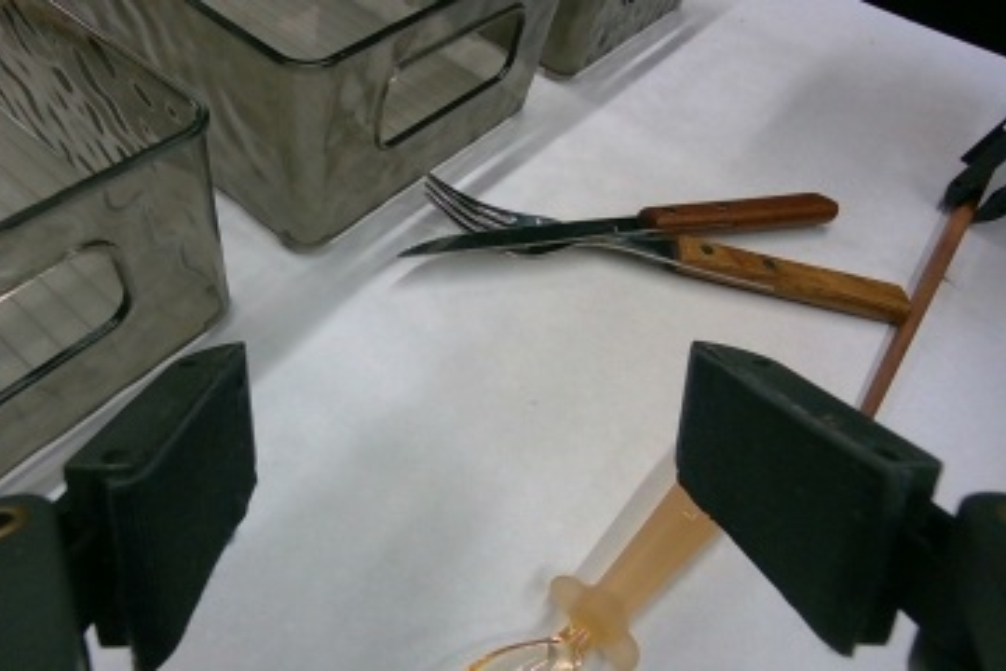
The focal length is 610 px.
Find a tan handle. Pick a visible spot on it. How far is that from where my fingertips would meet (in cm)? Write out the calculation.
Where the fingertips would meet: at (474, 370), depth ~ 11.2 cm
Tan handle: at (811, 286), depth ~ 23.8 cm
Forward = object depth - fingertip depth = 23.8 - 11.2 = 12.6 cm
Right of the fingertips ~ 14.6 cm
Down from the fingertips ~ -2.6 cm
Total distance = sqrt(forward**2 + right**2 + down**2) = sqrt(12.6**2 + 14.6**2 + (-2.6)**2) = 19.5 cm
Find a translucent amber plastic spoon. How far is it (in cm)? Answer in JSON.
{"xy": [602, 605], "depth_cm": 15.8}
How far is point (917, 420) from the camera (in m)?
0.219
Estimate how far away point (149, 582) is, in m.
0.066
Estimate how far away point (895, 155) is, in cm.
32.1
